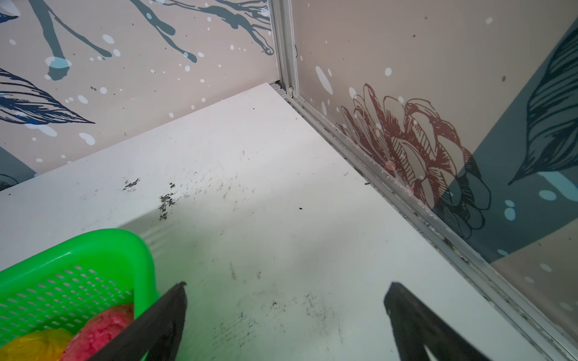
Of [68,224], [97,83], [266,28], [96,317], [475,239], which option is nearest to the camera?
[96,317]

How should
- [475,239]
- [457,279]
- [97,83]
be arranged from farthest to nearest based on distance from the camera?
[97,83]
[475,239]
[457,279]

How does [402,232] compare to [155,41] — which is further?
[155,41]

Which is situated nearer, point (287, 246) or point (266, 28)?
point (287, 246)

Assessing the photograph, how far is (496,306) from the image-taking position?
0.23 m

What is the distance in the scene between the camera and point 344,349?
193mm

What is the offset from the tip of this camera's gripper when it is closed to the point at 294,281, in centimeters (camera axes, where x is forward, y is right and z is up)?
(13.9, 0.8, -6.1)

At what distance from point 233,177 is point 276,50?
12.77 inches

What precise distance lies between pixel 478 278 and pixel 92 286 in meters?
0.41

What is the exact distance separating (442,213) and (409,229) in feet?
0.28

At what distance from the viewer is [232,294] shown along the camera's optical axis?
23.2cm

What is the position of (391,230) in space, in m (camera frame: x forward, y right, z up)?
(0.254, 0.130, -0.063)

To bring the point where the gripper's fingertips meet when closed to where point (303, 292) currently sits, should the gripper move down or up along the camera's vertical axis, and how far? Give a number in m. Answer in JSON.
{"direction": "down", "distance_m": 0.070}

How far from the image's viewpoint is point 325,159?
33.7 centimetres

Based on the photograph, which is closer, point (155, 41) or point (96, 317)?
point (96, 317)

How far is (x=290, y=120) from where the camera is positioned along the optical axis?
0.41m

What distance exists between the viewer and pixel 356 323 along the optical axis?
20.3 cm

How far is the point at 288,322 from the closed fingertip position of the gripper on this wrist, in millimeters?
147

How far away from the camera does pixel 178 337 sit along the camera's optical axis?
0.09 meters

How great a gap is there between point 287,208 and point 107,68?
0.41 m

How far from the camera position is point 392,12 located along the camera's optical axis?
225mm

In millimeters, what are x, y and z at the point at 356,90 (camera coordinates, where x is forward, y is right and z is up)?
(334, 113, 134)

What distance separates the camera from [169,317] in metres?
0.08

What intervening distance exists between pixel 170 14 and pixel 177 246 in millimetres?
382

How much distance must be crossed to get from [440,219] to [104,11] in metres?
0.61

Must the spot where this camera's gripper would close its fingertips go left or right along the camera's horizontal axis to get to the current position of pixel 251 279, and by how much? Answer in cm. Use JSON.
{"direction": "left", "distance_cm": 4.3}

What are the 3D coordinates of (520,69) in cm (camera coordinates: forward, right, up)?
(15.7, 18.0, 7.8)
